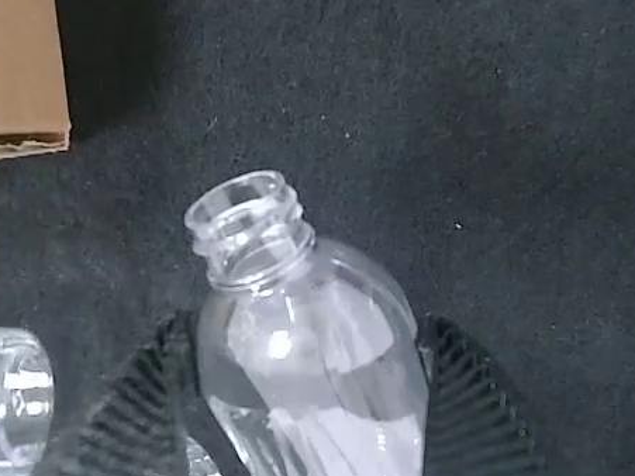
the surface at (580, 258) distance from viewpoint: 18 cm
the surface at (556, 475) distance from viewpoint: 9 cm
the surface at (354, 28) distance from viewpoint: 18 cm
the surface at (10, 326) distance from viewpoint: 19 cm
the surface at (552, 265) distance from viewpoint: 18 cm
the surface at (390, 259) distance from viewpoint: 18 cm
